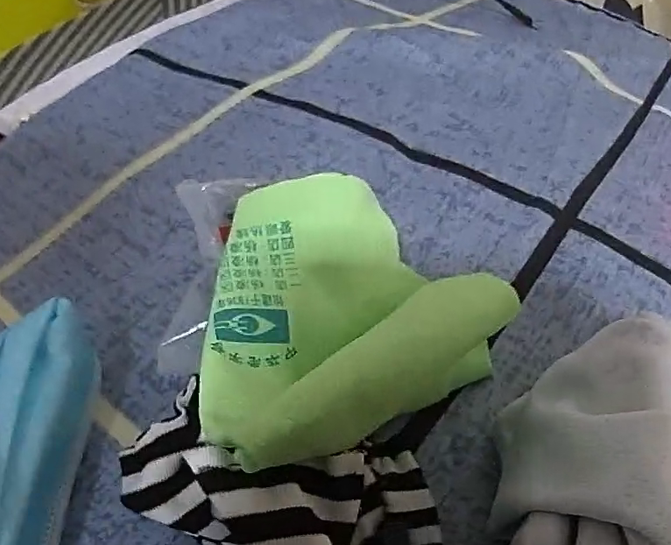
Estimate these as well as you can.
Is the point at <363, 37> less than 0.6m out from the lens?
yep
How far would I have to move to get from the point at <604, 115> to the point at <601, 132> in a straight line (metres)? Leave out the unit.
0.022
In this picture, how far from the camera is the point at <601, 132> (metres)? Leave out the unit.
0.244
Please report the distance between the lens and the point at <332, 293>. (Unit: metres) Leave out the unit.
0.139
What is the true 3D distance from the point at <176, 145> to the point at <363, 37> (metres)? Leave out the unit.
0.142
